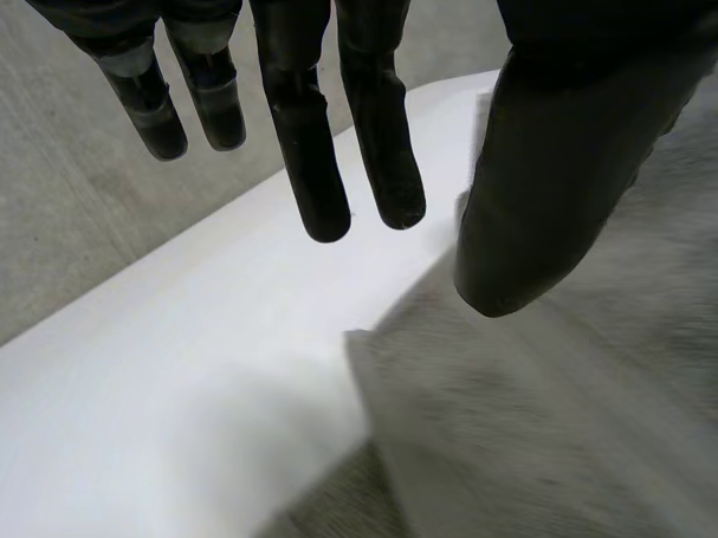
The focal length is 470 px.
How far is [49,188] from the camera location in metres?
0.568

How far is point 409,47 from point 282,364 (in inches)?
32.55

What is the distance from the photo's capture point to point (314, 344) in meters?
0.309

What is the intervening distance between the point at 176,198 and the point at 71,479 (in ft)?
1.522

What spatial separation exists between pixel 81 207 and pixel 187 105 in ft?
0.661

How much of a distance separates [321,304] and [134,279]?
33.2 cm

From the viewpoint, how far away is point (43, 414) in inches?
14.30

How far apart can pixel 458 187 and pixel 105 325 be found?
38.0 cm

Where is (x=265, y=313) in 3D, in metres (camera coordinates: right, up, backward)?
(-0.073, -0.036, -0.367)

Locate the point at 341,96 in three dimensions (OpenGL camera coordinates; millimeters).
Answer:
(-31, 309, -836)

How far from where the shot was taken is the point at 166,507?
231mm

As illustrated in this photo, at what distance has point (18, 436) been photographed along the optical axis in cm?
34.6

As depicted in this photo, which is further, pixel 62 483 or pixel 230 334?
pixel 230 334

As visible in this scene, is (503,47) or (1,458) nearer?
(1,458)

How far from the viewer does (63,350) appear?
18.23 inches

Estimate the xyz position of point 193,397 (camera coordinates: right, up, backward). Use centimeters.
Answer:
(-10.9, -8.5, -30.4)

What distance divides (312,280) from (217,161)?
0.399m

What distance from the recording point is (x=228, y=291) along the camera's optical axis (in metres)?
0.430

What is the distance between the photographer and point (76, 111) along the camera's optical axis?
0.576 meters

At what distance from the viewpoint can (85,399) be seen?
35.7 cm

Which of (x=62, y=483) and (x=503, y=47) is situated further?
(x=503, y=47)

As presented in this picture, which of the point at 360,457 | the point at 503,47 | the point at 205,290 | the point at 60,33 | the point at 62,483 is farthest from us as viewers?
the point at 503,47

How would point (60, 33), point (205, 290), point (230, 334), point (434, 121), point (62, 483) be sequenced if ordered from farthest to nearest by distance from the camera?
point (434, 121)
point (60, 33)
point (205, 290)
point (230, 334)
point (62, 483)
